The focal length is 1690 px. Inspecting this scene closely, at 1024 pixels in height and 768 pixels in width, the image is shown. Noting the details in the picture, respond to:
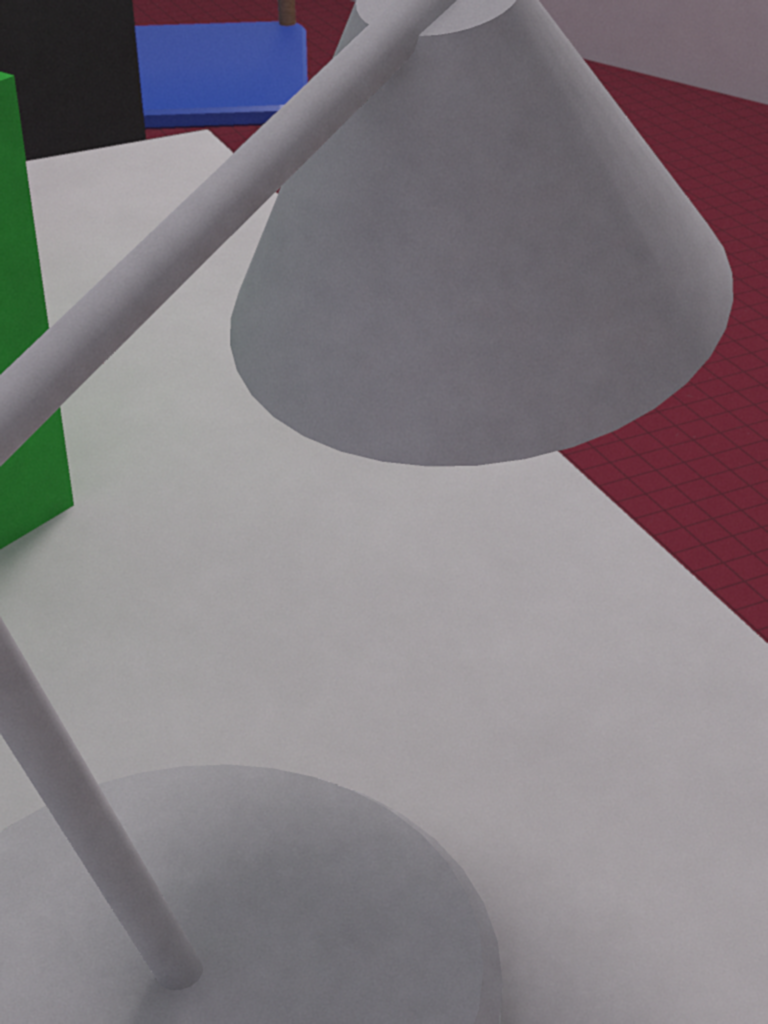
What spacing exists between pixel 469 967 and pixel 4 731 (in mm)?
152

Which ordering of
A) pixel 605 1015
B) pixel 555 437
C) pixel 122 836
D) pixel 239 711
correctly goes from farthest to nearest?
pixel 239 711
pixel 605 1015
pixel 555 437
pixel 122 836

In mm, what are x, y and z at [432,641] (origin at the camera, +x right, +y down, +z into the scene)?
(17, 44, 578)

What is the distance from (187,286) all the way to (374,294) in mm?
421

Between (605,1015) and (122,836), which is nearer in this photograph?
(122,836)

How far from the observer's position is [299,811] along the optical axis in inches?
18.99

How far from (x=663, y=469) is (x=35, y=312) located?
194.0 cm

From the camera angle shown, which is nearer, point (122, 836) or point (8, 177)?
point (122, 836)

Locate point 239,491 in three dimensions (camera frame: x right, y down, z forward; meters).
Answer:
(-0.057, -0.008, 0.661)

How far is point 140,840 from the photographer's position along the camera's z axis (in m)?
0.47

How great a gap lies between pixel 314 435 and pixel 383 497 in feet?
0.74

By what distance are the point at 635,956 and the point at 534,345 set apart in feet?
0.56

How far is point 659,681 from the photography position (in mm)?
557

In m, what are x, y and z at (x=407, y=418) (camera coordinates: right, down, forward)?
(0.006, -0.023, 0.417)

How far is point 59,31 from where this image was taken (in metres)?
1.10

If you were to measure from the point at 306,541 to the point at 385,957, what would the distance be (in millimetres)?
222

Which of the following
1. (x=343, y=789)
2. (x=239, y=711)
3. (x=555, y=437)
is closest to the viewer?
(x=555, y=437)

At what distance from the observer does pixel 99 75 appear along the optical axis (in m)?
1.13

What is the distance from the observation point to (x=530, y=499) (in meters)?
0.65

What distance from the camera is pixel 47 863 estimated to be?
467mm

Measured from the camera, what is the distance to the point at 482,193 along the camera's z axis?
399 millimetres

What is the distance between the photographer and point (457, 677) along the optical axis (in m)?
0.56
